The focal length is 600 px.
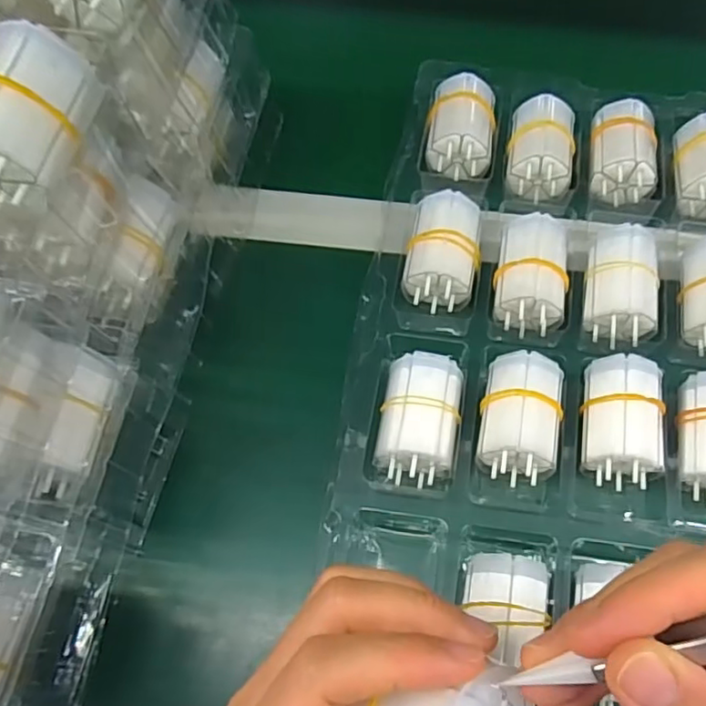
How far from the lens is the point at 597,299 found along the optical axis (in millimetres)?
320

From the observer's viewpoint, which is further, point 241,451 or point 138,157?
point 241,451

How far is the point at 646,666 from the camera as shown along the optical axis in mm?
117

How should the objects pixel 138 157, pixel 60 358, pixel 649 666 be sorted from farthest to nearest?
pixel 138 157 > pixel 60 358 > pixel 649 666

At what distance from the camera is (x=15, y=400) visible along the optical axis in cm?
23.9

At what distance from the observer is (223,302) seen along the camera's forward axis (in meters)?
0.373

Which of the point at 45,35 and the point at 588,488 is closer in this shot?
the point at 45,35

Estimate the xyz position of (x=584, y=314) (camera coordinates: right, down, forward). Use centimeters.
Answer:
(12.9, -2.0, 32.2)

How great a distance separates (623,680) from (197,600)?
0.261 meters

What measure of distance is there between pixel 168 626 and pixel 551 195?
1.089ft

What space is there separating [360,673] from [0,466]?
0.537 feet

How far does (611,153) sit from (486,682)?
12.70 inches

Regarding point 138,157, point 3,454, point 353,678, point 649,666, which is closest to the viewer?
point 649,666

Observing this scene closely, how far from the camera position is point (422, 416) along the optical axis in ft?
0.948

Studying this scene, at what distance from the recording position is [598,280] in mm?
324

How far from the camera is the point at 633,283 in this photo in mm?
316

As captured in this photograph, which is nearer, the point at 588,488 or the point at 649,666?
the point at 649,666

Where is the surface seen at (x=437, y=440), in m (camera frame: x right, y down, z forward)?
(0.042, 0.043, 0.284)

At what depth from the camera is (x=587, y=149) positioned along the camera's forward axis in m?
0.381

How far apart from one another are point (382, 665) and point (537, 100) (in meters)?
0.365

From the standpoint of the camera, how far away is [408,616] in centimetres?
15.9

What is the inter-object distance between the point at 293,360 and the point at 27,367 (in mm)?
171

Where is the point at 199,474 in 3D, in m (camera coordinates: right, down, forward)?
(-0.084, 0.070, 0.341)
